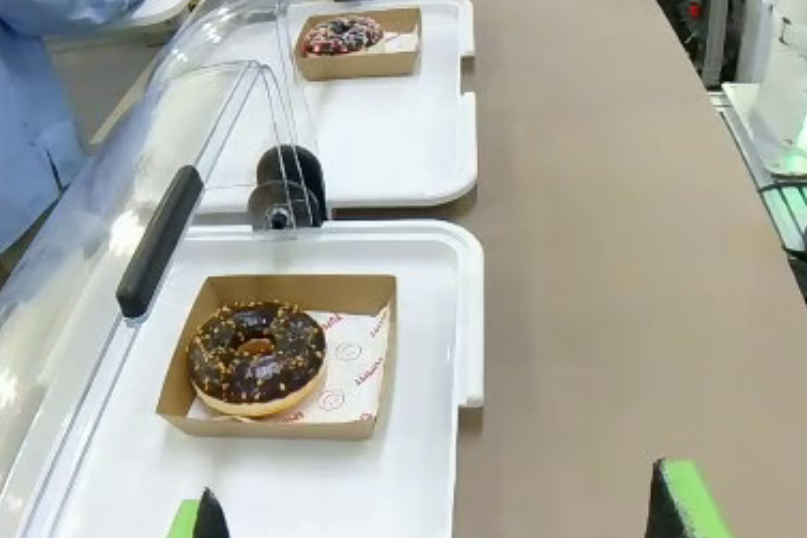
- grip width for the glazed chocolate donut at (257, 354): 88 mm.
